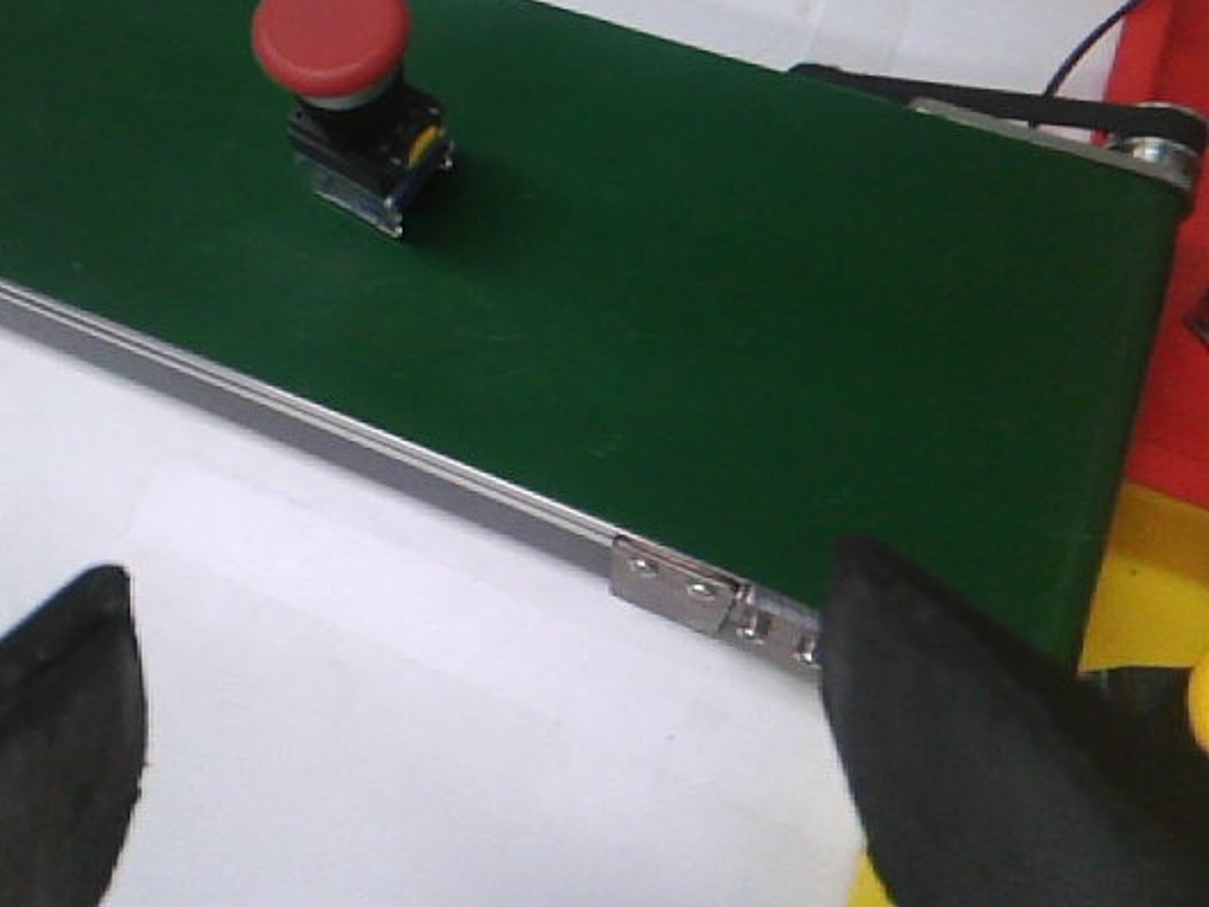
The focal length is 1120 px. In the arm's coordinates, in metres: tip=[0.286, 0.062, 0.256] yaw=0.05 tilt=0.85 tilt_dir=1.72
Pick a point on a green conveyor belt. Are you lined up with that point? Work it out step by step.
Green conveyor belt: at (755, 314)
Going straight down, the gripper lands at: (592, 820)
Offset right in the picture ≈ 0.057 m
Offset up in the picture ≈ 0.118 m
Picture right, in the arm's axes = (cos(yaw), sin(yaw)) = (cos(0.05), sin(0.05)) = (0.999, 0.050)
Picture up, in the arm's axes = (-sin(yaw), cos(yaw)) = (-0.050, 0.999)
Move = offset right * picture right + offset up * picture up = 0.057 * (0.999, 0.050) + 0.118 * (-0.050, 0.999) = (0.051, 0.121) m
New position = tip + move = (0.286, 0.062) + (0.051, 0.121) = (0.337, 0.183) m
Distance to move = sqrt(0.051^2 + 0.121^2) = 0.131 m
Lined up (within 0.02 m)? 0.131 >= 0.02, so no
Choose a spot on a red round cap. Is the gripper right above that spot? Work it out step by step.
Red round cap: at (332, 26)
Going straight down, the gripper lands at: (592, 820)
Offset right in the picture ≈ -0.040 m
Offset up in the picture ≈ 0.154 m
Picture right, in the arm's axes = (cos(yaw), sin(yaw)) = (cos(0.05), sin(0.05)) = (0.999, 0.050)
Picture up, in the arm's axes = (-sin(yaw), cos(yaw)) = (-0.050, 0.999)
Move = offset right * picture right + offset up * picture up = -0.040 * (0.999, 0.050) + 0.154 * (-0.050, 0.999) = (-0.048, 0.152) m
New position = tip + move = (0.286, 0.062) + (-0.048, 0.152) = (0.238, 0.214) m
Distance to move = sqrt((-0.048)^2 + 0.152^2) = 0.159 m
Lined up (within 0.02 m)? 0.159 >= 0.02, so no
